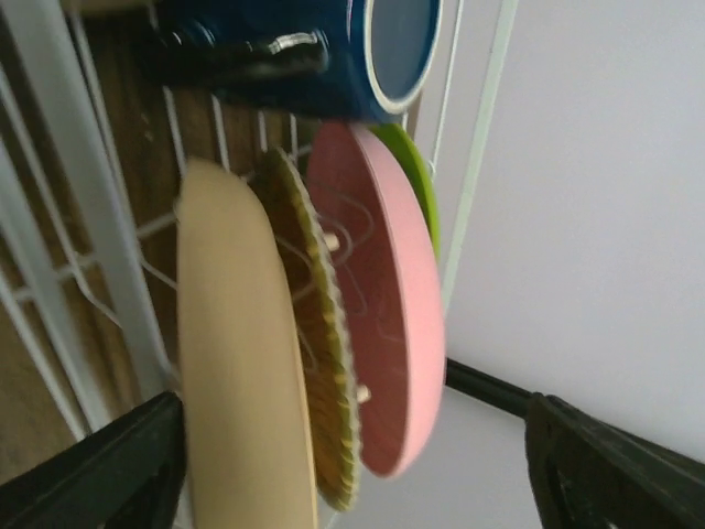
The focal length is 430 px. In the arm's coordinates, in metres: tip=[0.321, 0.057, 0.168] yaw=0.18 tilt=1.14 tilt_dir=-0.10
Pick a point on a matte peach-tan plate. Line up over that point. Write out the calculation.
Matte peach-tan plate: at (237, 352)
Going straight down, the gripper lands at: (290, 390)
Gap right in the picture ≈ -0.002 m
Gap up in the picture ≈ 0.011 m
Picture right, in the arm's axes = (cos(yaw), sin(yaw)) = (cos(0.18), sin(0.18)) = (0.984, 0.179)
Picture up, in the arm's axes = (-sin(yaw), cos(yaw)) = (-0.179, 0.984)
Move = gap right × picture right + gap up × picture up = -0.002 × (0.984, 0.179) + 0.011 × (-0.179, 0.984) = (-0.004, 0.010) m
New position = tip + move = (0.321, 0.057) + (-0.004, 0.010) = (0.317, 0.067) m
Length of the move = √((-0.004)² + 0.010²) = 0.011 m
Lined up to begin with (within 0.02 m)? 0.011 < 0.02, so yes
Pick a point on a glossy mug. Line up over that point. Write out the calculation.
Glossy mug: at (332, 54)
Going straight down, the gripper lands at: (290, 390)
Gap right in the picture ≈ 0.092 m
Gap up in the picture ≈ 0.050 m
Picture right, in the arm's axes = (cos(yaw), sin(yaw)) = (cos(0.18), sin(0.18)) = (0.984, 0.179)
Picture up, in the arm's axes = (-sin(yaw), cos(yaw)) = (-0.179, 0.984)
Move = gap right × picture right + gap up × picture up = 0.092 × (0.984, 0.179) + 0.050 × (-0.179, 0.984) = (0.082, 0.066) m
New position = tip + move = (0.321, 0.057) + (0.082, 0.066) = (0.403, 0.123) m
Length of the move = √(0.082² + 0.066²) = 0.105 m
Lined up to begin with (within 0.02 m)? 0.105 ≥ 0.02, so no
